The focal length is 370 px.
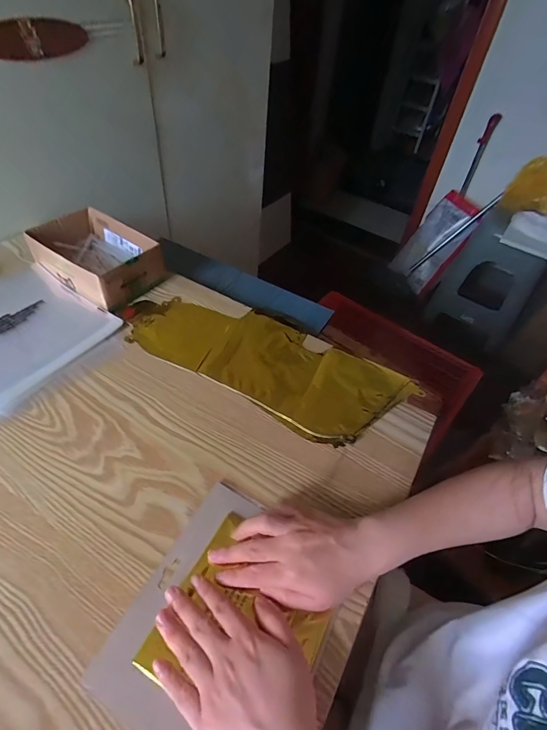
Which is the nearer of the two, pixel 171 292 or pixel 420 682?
pixel 420 682

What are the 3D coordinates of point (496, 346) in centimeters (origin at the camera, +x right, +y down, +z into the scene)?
(113.9, -9.4, 189.9)

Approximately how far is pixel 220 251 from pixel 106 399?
1.55 meters

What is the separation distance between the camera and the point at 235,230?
5.954 ft

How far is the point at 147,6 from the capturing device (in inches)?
29.05

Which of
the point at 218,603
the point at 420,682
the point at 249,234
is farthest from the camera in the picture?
the point at 249,234

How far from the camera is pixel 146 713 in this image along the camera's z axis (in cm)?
29.0

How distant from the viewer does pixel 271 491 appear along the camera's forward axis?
419mm

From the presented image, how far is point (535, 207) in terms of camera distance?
2.10 m

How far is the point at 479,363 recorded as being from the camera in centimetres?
194.5

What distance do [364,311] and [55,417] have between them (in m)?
0.87

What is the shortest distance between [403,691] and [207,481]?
28.7 centimetres

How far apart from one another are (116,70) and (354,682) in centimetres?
115.6

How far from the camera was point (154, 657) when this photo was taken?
12.22 inches

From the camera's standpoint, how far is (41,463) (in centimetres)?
42.0

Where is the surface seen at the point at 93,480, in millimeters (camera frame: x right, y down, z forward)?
(-198, 127, 411)

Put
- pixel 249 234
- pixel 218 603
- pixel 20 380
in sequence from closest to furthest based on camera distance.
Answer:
pixel 218 603
pixel 20 380
pixel 249 234

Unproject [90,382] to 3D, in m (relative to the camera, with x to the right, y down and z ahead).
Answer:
(-0.245, 0.023, 0.498)

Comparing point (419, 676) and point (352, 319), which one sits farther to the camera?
point (352, 319)

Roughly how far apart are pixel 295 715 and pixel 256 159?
1517 mm

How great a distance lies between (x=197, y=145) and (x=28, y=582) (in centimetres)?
142.1

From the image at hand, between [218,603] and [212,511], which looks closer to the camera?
[218,603]

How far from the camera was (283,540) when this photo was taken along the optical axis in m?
0.35
